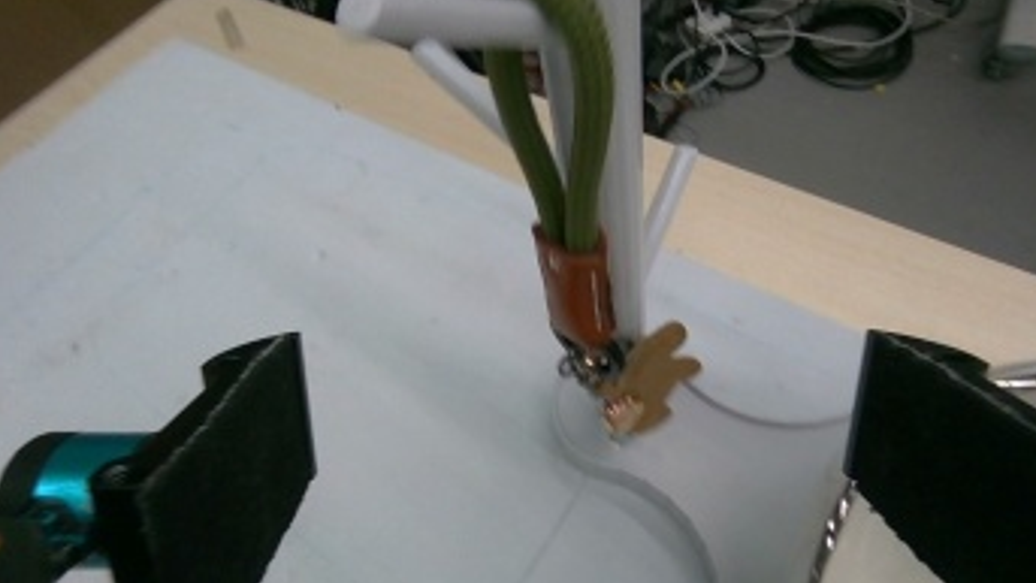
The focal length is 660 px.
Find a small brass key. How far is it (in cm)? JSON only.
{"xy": [644, 376], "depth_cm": 21.9}
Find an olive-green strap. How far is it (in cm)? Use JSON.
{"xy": [587, 137], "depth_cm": 12.7}
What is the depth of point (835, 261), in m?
0.322
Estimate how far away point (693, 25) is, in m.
1.355
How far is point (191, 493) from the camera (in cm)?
6.8
